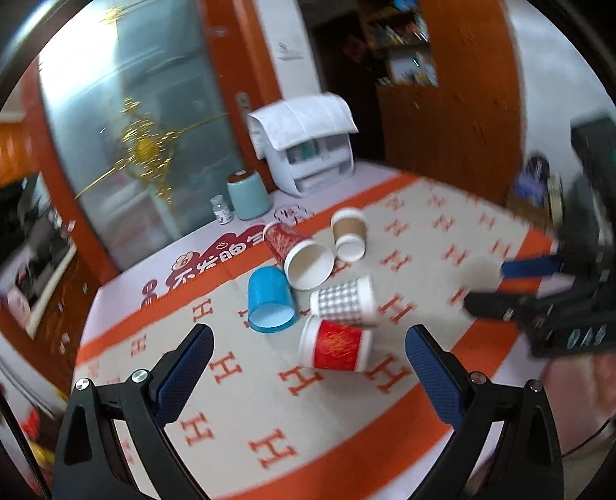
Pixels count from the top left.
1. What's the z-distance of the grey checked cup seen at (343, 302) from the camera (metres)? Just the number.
0.315
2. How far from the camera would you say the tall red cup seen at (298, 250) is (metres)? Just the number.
0.388
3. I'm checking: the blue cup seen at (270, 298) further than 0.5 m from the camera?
no
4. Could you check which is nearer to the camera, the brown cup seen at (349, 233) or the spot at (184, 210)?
brown cup seen at (349, 233)
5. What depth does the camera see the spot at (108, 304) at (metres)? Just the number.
0.557
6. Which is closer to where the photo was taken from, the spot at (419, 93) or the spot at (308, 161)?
spot at (308, 161)
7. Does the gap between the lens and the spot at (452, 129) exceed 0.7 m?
yes
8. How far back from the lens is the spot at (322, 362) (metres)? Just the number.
0.269
